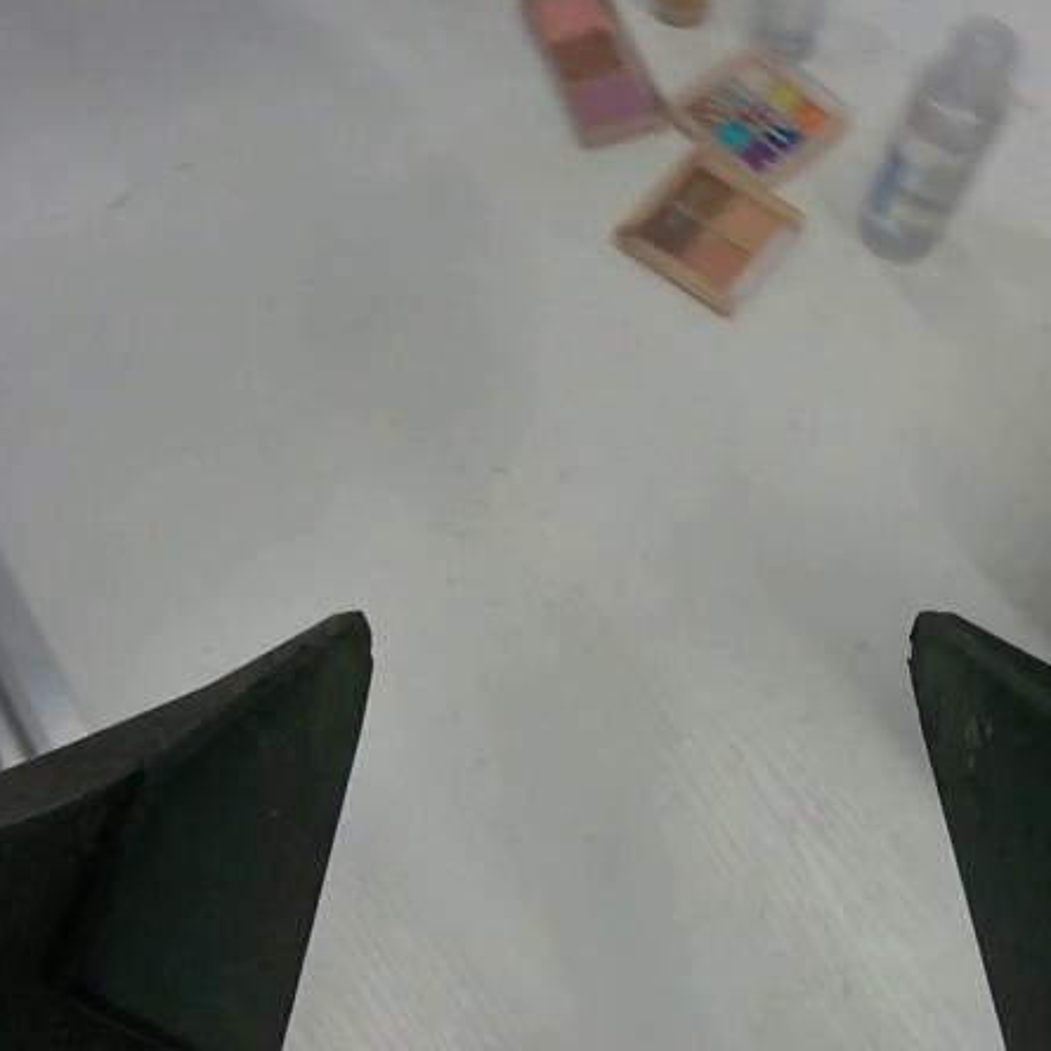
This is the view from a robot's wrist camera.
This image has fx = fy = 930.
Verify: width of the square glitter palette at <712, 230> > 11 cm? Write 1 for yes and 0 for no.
0
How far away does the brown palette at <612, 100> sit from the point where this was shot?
47.4 cm
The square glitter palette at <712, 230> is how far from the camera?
44.8 cm
